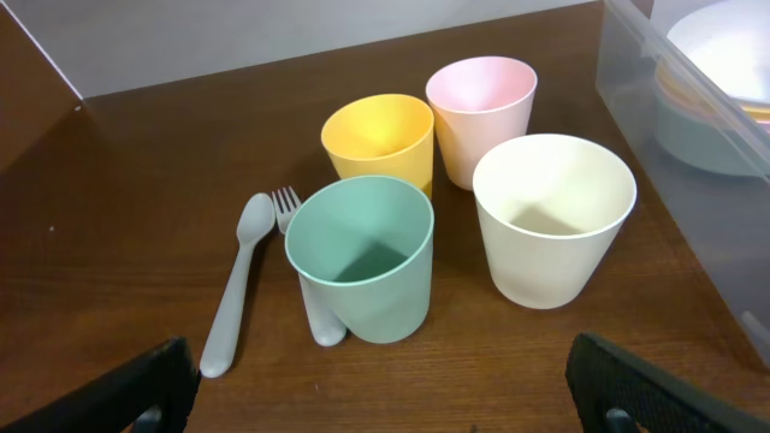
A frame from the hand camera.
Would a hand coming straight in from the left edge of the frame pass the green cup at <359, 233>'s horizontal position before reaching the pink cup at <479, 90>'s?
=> yes
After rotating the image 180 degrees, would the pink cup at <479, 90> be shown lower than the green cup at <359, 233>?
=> yes
